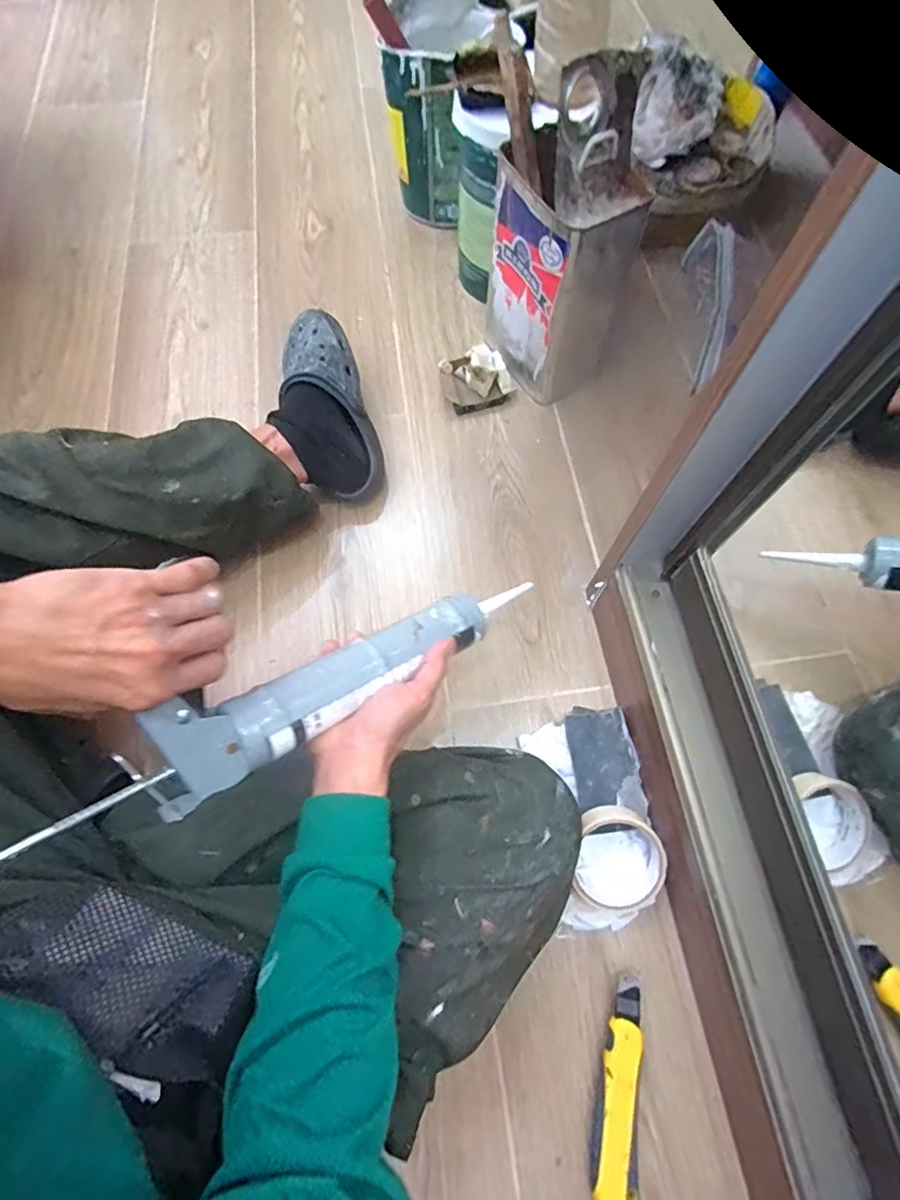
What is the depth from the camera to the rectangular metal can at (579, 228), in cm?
62.4
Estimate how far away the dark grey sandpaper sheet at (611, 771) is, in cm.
53.6
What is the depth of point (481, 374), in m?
0.72
